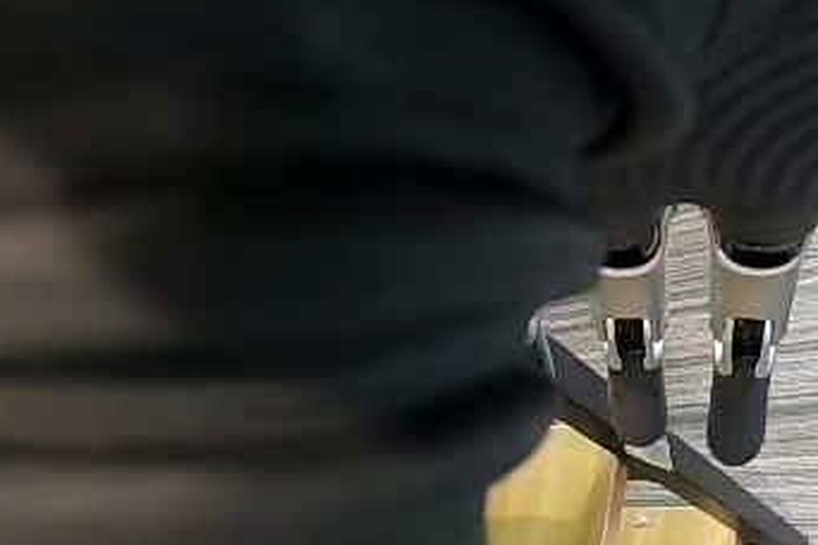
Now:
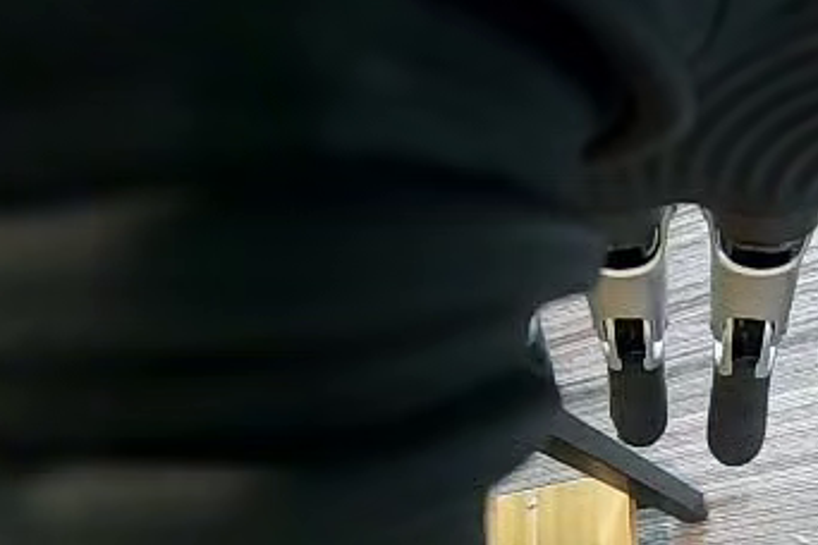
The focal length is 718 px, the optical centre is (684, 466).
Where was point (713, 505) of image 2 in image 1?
out of view
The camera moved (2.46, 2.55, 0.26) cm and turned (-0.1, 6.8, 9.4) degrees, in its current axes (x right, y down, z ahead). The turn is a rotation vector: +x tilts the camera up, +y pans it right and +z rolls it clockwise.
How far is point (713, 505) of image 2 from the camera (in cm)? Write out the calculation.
Same point in image 1: out of view, so can't triangulate
Estimated depth ≈ 63.5 cm
